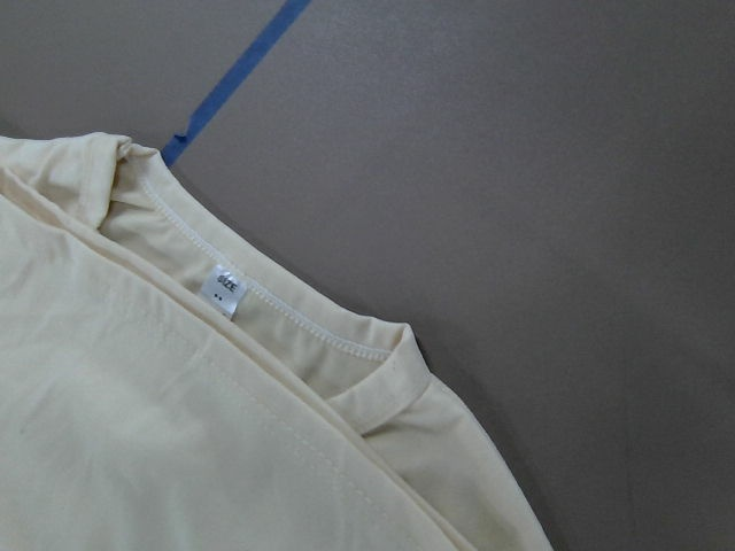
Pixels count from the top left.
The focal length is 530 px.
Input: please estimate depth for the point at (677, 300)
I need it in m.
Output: Approximately 0.182 m
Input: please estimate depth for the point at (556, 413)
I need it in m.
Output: Approximately 0.188 m
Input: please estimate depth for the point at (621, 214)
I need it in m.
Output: Approximately 0.191 m
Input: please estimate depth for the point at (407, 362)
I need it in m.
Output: Approximately 0.203 m
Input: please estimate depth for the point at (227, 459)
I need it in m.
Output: Approximately 0.216 m
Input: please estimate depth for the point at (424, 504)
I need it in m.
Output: Approximately 0.194 m
